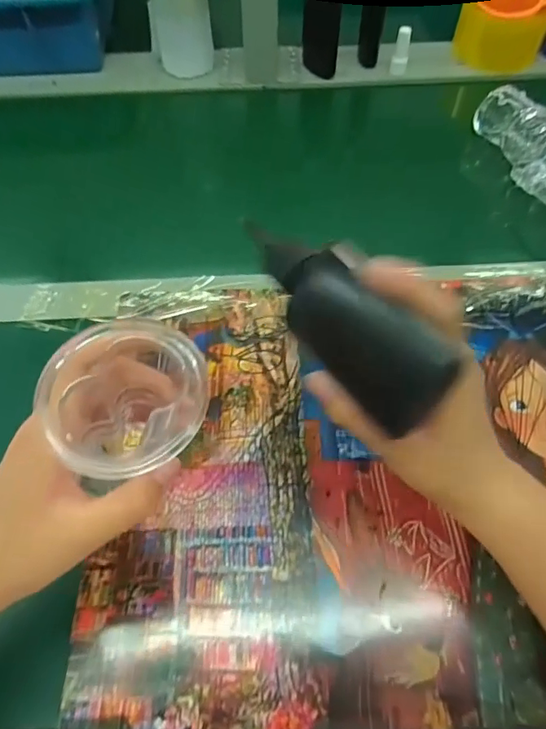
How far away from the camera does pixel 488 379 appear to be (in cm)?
40.1

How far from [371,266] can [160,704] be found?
279 millimetres

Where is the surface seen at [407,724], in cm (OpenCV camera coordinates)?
(7.9, 21.1, 28.9)

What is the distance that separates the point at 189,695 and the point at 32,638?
13.2 cm

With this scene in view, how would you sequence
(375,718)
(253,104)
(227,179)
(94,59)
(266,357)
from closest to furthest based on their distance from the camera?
(375,718) < (266,357) < (94,59) < (253,104) < (227,179)

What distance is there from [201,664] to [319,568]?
93 millimetres

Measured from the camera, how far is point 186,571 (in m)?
0.330

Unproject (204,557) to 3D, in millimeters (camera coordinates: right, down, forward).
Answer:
(-47, 131, 335)

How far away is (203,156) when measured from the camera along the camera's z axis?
781 mm

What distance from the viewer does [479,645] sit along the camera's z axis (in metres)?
0.307

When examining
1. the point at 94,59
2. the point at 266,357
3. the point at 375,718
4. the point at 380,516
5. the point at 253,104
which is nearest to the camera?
the point at 375,718

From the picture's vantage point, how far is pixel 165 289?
446 millimetres

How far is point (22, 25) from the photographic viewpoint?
1.841ft

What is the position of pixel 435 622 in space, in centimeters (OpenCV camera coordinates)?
(10.3, 16.4, 31.3)

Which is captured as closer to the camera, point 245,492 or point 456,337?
point 456,337

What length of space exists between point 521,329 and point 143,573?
0.359 metres

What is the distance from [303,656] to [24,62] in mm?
700

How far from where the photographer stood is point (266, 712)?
29.2 centimetres

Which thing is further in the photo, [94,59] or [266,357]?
[94,59]

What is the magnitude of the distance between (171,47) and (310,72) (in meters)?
0.175

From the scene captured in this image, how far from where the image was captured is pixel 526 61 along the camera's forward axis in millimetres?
627

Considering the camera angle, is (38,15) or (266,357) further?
(38,15)

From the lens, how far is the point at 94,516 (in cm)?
22.1
